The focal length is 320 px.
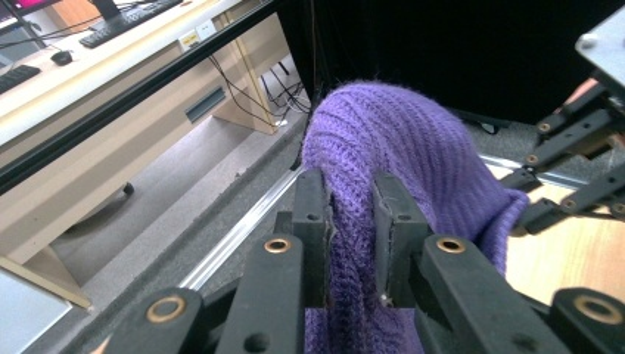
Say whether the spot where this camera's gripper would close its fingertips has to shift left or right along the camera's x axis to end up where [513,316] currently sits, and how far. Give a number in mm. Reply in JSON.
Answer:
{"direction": "right", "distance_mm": 22}

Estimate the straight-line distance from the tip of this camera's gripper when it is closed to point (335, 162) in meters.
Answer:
0.01

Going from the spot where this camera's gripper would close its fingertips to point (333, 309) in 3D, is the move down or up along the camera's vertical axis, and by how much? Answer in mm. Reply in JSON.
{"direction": "down", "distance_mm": 31}

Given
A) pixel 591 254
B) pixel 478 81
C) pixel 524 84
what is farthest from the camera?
pixel 478 81

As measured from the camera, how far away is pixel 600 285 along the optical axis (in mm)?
378

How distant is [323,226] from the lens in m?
0.08

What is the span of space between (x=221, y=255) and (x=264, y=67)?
93.7 cm

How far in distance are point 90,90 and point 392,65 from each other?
120.7 centimetres

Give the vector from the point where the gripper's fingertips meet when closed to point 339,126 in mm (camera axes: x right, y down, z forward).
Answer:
(0, -25, 5)

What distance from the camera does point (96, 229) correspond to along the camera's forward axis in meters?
1.56

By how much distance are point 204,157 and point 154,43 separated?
72.0cm

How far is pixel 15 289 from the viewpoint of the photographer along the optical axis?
1.05 metres

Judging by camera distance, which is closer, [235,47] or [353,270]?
[353,270]

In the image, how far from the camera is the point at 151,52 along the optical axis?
3.742 ft

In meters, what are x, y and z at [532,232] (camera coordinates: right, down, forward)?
(0.145, 0.037, 0.207)

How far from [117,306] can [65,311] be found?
0.609 feet

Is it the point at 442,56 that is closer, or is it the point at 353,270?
the point at 353,270

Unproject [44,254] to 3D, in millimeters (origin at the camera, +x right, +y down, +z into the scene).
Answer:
(-1168, 342, 1387)

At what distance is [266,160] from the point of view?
1607mm

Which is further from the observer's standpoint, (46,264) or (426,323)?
(46,264)

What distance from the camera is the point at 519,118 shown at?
1.26 m

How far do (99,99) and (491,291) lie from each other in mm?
1300

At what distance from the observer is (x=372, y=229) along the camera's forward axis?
93mm

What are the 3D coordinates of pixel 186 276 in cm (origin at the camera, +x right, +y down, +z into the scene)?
(-48.8, 39.2, 124.5)

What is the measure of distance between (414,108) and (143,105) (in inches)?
50.63

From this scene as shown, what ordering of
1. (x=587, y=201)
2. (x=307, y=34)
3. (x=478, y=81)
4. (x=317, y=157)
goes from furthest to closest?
(x=307, y=34) → (x=478, y=81) → (x=587, y=201) → (x=317, y=157)

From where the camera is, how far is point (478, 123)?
1.45 metres
